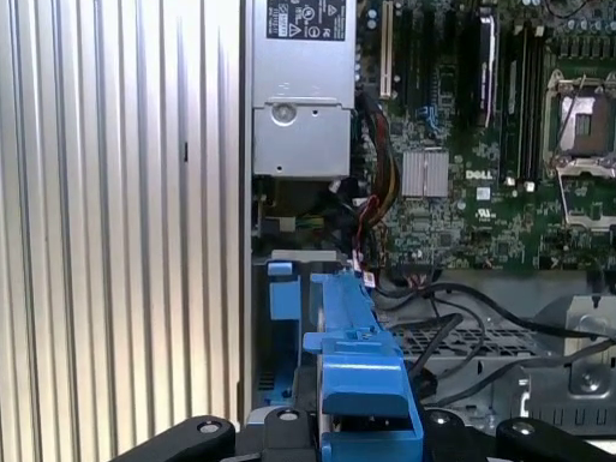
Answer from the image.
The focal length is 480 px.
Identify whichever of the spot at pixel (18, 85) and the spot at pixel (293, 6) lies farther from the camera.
the spot at pixel (18, 85)
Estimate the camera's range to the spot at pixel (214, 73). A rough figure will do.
49cm
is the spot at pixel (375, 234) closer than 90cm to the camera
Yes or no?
yes
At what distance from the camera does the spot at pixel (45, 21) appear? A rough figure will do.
48cm
